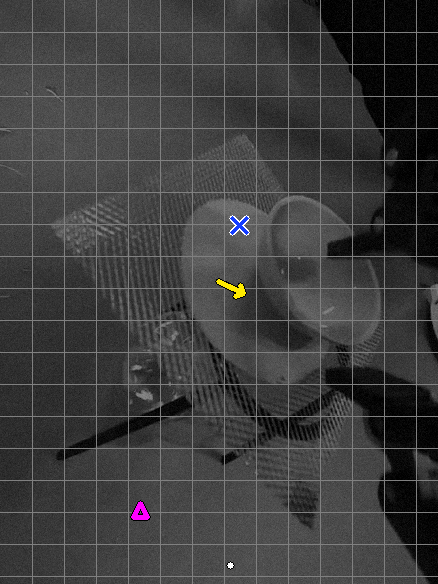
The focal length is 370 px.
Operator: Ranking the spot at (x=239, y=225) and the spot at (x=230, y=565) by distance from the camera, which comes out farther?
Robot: The spot at (x=230, y=565).
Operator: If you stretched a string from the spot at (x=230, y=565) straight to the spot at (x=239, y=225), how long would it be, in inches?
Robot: 8.2 inches.
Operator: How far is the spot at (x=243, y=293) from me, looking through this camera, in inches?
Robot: 5.7 inches.
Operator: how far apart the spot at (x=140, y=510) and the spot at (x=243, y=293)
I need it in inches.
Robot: 6.0 inches.
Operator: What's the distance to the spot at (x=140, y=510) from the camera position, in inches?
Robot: 8.3 inches.
